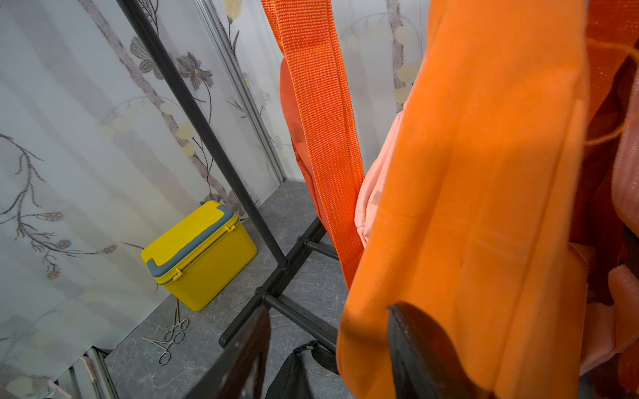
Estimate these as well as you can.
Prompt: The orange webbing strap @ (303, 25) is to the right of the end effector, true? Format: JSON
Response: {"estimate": false}

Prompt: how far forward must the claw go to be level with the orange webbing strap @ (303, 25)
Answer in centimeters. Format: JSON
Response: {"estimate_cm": 9.4}

